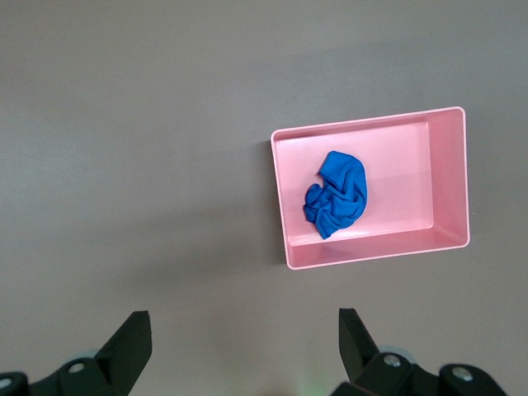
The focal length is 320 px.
Length of the blue cloth located at [334, 205] (longest side) in metres? Number only.
=> 0.156
How wide do my fingers need to spread to hold the blue cloth located at [334, 205] in metres? Number only.
=> 0.106
Let me check the distance from the pink bin located at [411, 153] to the blue cloth located at [334, 205]. (Unit: metres) Number only.
=> 0.189
What is the depth value of the pink bin located at [411, 153] in metres? Number only.
=> 0.622
